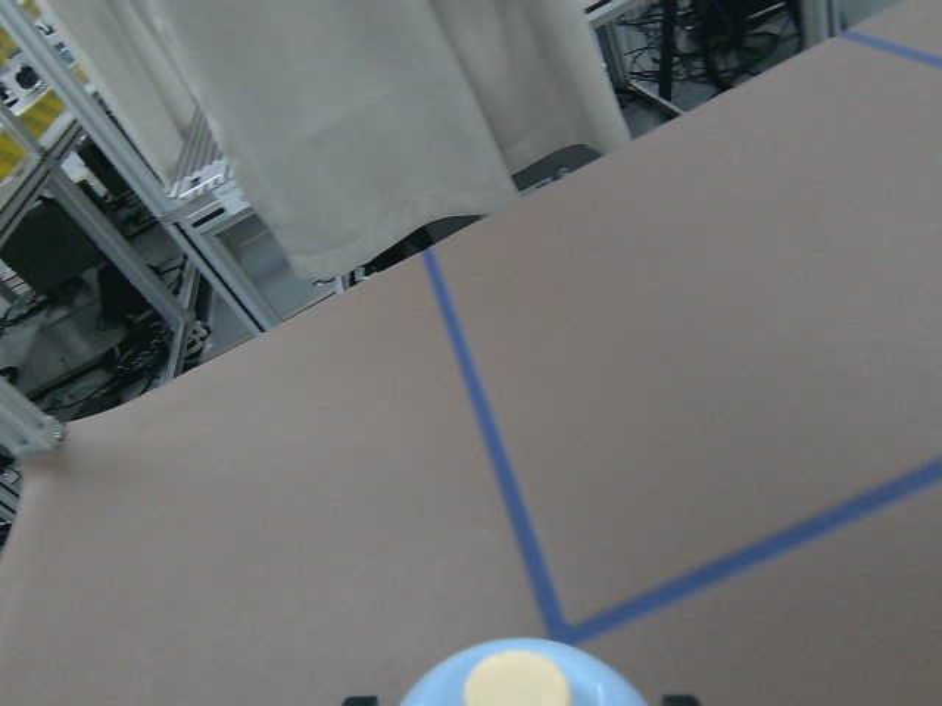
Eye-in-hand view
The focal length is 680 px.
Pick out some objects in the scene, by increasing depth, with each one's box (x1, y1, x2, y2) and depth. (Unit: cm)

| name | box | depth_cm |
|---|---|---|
| white curtain | [135, 0, 628, 278] | 111.8 |
| metal frame | [0, 0, 281, 334] | 119.9 |
| white curtain | [40, 0, 196, 184] | 127.1 |
| metal frame | [0, 101, 82, 232] | 195.6 |

